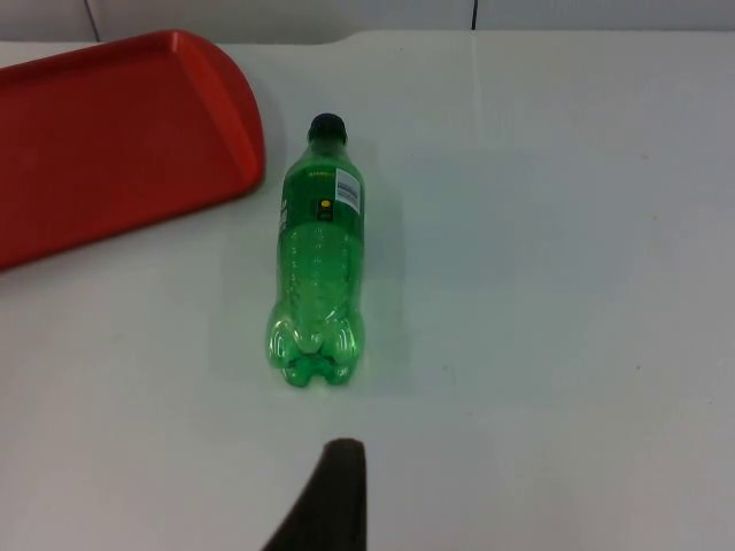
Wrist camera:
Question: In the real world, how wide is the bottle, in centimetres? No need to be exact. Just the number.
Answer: 6

